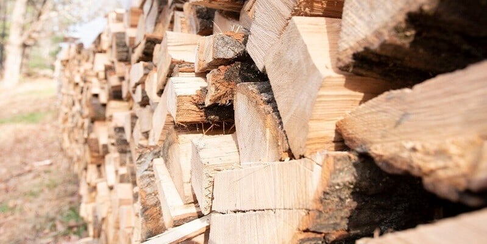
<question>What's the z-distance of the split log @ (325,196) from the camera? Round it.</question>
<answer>65 centimetres</answer>
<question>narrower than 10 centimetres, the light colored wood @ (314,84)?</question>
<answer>nope</answer>
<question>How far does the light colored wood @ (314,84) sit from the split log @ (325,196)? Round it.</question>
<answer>13 centimetres</answer>
